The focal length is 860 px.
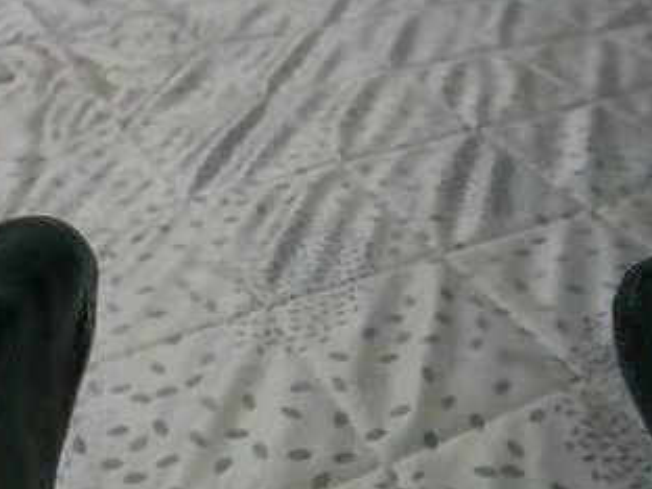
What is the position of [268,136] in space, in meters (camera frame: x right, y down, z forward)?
(-0.037, -0.068, 0.527)

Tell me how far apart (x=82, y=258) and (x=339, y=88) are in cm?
49.6

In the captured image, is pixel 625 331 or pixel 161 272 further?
pixel 161 272

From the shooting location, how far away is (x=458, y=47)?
0.641 meters

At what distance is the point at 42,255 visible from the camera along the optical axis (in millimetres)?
90

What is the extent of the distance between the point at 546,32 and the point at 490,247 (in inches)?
11.78

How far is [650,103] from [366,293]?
0.286 m

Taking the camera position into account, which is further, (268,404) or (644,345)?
(268,404)

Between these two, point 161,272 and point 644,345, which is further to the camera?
point 161,272

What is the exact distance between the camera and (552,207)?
0.466 meters

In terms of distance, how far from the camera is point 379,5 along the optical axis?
0.714 meters

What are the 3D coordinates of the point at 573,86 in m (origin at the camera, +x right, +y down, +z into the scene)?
(0.172, -0.110, 0.590)

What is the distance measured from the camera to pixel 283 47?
2.099 ft

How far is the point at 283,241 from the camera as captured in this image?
0.436m

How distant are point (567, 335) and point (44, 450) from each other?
326mm

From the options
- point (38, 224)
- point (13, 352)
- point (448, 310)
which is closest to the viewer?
point (13, 352)

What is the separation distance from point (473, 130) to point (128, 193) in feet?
0.712

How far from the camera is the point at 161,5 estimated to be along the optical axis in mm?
711

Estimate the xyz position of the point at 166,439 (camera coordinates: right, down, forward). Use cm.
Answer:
(-6.3, 7.6, 33.1)

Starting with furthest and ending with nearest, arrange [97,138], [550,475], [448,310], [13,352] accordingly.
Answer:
[97,138], [448,310], [550,475], [13,352]

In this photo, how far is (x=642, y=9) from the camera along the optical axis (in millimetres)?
710

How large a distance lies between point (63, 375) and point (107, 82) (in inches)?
20.82

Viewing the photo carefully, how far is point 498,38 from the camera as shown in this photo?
657 mm
